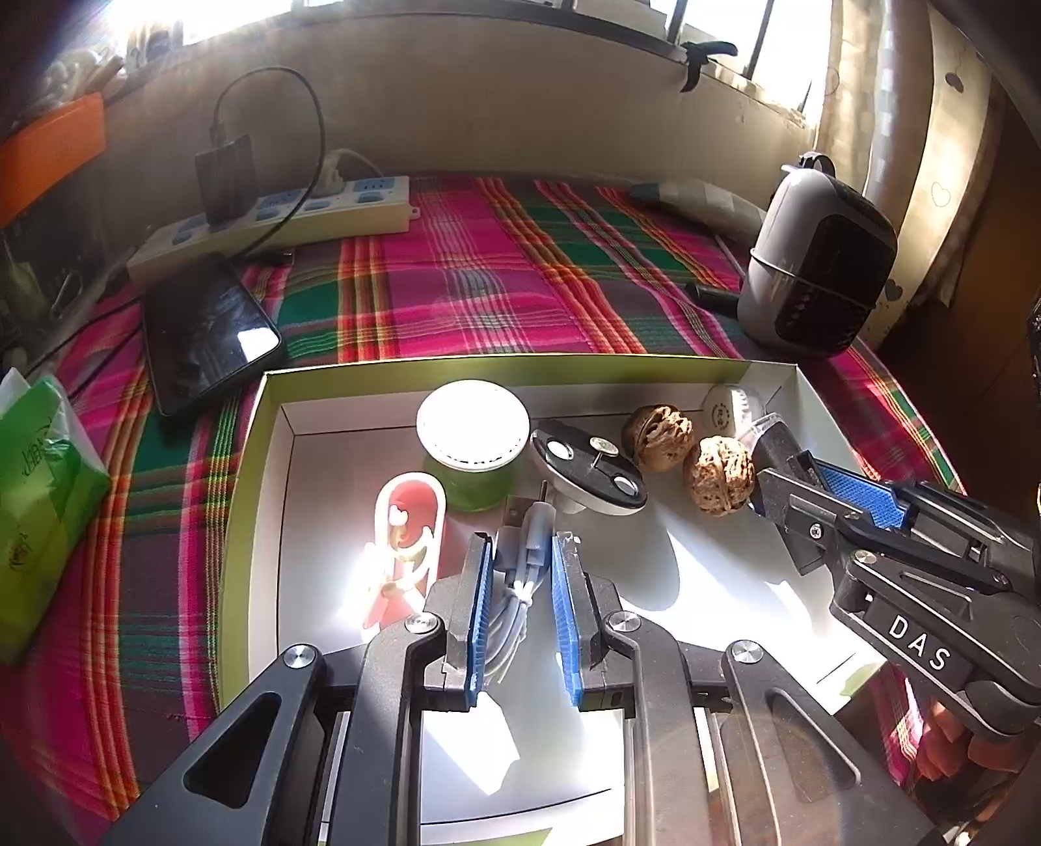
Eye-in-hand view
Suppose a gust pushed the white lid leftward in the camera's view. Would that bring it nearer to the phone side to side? Yes
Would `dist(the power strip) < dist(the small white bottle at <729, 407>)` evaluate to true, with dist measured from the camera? No
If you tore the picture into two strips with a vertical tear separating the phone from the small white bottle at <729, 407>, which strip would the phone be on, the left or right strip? Left
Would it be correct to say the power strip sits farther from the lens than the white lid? Yes
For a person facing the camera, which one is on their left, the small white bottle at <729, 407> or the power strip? The small white bottle
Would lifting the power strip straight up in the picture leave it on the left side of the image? Yes
